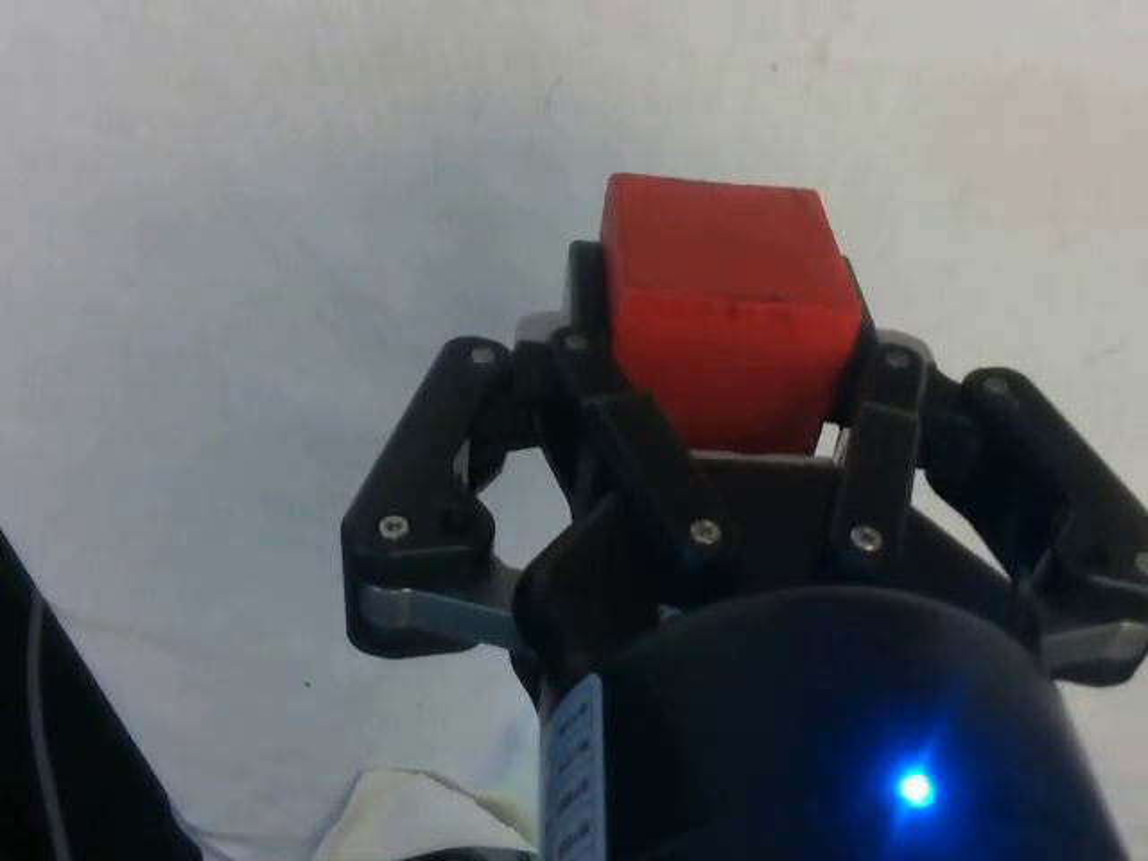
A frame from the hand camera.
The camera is 39.5 cm above the table.
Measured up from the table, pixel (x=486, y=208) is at 0.0 cm.
